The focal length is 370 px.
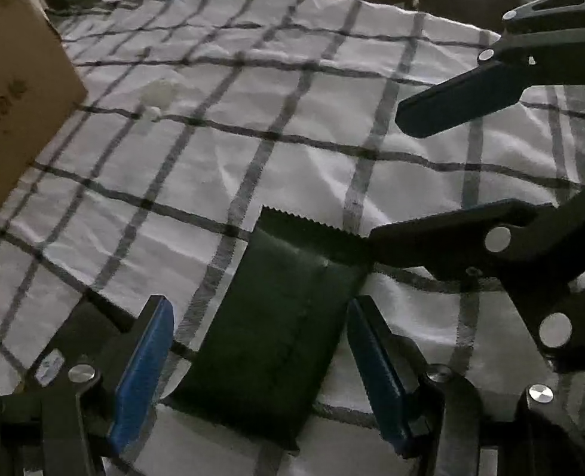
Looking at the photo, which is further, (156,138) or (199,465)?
(156,138)

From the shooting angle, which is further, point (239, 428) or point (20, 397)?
point (239, 428)

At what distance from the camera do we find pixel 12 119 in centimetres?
19.0

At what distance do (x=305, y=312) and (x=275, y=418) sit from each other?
0.040m

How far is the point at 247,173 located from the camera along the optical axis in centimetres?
18.2

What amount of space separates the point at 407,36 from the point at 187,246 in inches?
8.06

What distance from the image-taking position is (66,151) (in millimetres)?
219

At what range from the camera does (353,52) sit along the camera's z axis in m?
0.222

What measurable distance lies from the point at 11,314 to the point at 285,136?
0.186 meters

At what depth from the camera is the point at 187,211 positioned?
6.95 inches

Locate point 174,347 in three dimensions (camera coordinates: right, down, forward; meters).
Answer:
(-0.048, 0.046, 0.142)

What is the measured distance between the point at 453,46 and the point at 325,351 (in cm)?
21.8

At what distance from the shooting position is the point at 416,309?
0.450ft

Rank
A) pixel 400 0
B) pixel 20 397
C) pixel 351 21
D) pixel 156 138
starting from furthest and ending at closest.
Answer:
pixel 400 0 → pixel 351 21 → pixel 156 138 → pixel 20 397

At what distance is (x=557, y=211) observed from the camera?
0.219 feet

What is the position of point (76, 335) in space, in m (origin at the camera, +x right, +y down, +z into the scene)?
(-0.095, 0.046, 0.141)

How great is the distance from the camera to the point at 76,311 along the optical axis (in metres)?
0.148

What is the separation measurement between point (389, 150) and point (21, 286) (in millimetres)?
215

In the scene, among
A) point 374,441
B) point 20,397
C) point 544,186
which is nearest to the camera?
point 20,397

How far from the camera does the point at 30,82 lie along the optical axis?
0.194m

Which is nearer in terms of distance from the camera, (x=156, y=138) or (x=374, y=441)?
(x=374, y=441)

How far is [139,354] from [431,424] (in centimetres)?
7.2

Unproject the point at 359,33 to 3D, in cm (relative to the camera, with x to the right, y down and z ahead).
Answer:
(5.1, -14.6, 23.3)
